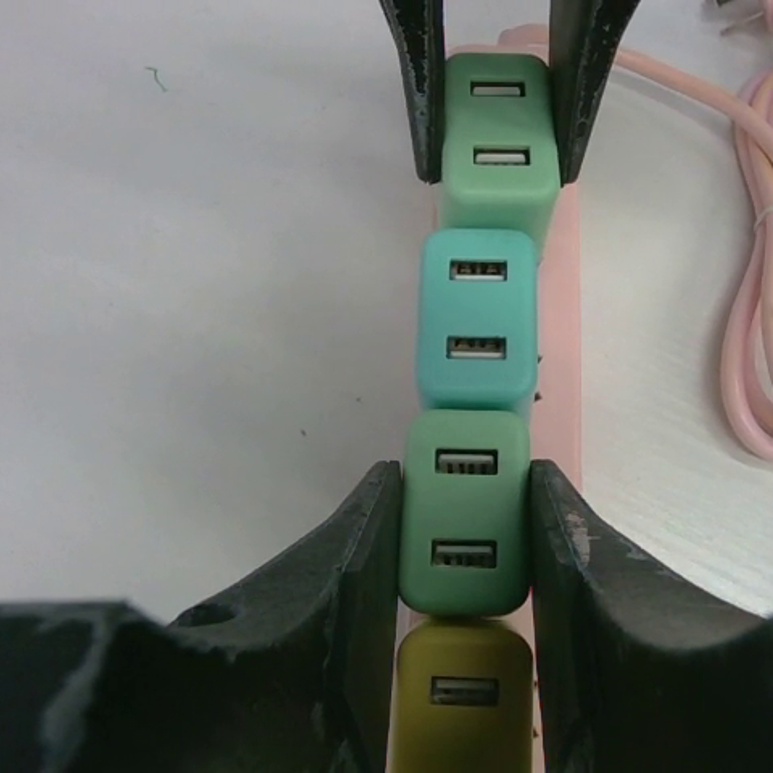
1. With y measured upward from the image's bottom edge, which of the olive plug @ [459, 691] or the teal plug @ [477, 318] comes first when sorting by y ascending?
the olive plug
2. Which is nearer to bumping into the top border of the picture: the olive plug @ [459, 691] or the teal plug @ [477, 318]?
the teal plug
